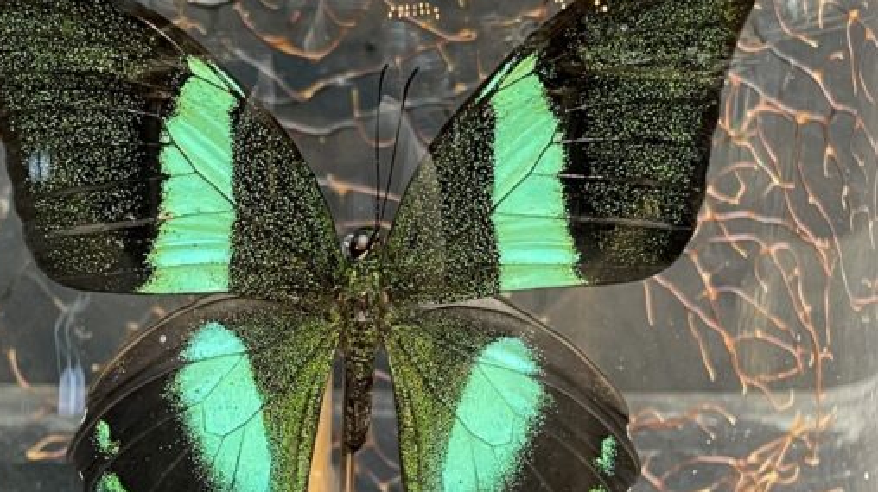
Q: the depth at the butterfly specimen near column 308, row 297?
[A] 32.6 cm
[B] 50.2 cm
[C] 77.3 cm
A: A
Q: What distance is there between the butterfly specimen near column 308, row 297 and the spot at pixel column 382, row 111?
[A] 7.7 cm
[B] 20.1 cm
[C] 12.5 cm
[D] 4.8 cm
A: D
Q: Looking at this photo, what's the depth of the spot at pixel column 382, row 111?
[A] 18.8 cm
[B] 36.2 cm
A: B
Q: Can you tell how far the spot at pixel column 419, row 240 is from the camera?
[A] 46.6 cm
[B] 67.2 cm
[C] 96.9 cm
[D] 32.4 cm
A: D
